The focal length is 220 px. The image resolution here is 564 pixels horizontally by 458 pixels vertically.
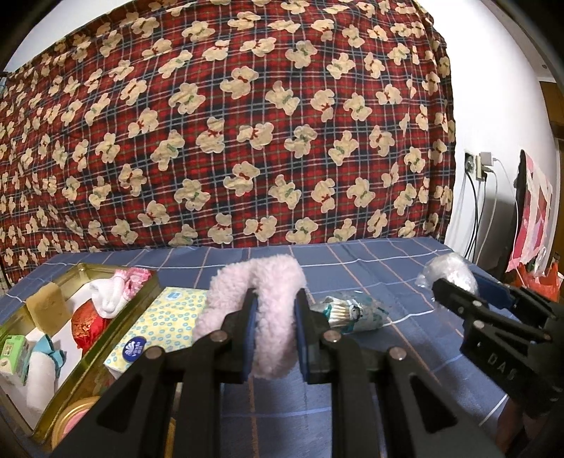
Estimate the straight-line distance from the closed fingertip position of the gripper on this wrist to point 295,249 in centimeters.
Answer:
34.8

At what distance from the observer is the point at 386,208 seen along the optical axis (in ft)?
1.67

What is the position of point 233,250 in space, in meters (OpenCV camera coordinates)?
(-0.091, 0.021, 0.464)

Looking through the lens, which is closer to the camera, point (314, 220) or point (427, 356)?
point (427, 356)

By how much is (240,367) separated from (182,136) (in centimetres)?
43.3

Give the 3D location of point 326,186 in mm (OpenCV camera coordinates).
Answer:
(115, -125, 473)

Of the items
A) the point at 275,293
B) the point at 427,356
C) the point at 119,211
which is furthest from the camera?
the point at 119,211

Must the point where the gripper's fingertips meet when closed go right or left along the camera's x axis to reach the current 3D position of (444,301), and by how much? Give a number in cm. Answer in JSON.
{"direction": "right", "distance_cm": 12.4}

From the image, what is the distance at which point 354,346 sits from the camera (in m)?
0.07

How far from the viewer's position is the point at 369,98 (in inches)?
15.85

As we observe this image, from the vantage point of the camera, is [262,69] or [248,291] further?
[262,69]

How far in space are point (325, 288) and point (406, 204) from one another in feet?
1.23

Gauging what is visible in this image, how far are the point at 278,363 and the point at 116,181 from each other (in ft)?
1.62

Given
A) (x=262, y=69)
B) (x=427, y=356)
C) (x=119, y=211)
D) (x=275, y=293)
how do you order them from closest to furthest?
(x=275, y=293) < (x=427, y=356) < (x=262, y=69) < (x=119, y=211)

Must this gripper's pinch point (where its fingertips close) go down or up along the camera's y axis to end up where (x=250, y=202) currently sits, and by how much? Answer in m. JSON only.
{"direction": "up", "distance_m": 0.118}

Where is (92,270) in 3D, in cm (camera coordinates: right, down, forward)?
(-32.4, 5.2, 27.7)

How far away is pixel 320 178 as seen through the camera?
46.6cm

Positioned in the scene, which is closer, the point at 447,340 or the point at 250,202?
the point at 447,340

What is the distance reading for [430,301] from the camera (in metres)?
0.27

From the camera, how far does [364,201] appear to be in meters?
0.49

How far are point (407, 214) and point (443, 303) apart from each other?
48.4 cm

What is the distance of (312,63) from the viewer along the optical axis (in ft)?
1.16

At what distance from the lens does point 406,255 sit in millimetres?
436

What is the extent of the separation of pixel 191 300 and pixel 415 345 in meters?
0.26

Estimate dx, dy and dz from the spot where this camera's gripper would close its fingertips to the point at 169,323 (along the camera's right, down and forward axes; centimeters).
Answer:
(-9.4, 3.9, 3.4)

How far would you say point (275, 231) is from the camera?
19.58 inches
